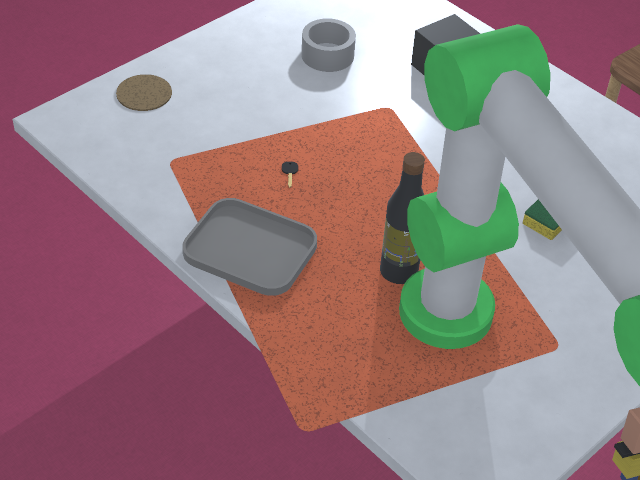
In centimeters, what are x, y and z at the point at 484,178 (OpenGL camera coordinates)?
(21.1, 7.9, -150.9)

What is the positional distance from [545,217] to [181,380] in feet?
3.236

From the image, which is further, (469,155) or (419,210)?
(419,210)

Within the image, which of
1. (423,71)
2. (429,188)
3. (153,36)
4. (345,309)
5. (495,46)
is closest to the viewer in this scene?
(495,46)

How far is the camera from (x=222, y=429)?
2.442 m

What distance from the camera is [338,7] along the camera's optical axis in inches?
90.34

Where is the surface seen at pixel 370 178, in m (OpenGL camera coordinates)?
(0.084, 0.103, -1.959)

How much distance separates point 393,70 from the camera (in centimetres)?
216.4

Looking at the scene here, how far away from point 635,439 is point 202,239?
793mm

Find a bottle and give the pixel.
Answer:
[397, 229]

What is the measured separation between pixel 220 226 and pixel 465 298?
0.423m

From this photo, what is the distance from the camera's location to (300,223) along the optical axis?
1.856 metres

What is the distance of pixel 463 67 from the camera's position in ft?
4.527

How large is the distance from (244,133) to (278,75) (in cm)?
17.2

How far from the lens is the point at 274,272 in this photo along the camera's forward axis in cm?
180.0

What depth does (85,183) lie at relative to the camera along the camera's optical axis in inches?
75.75

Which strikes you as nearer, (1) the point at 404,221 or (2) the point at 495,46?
(2) the point at 495,46

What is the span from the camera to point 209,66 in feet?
7.051
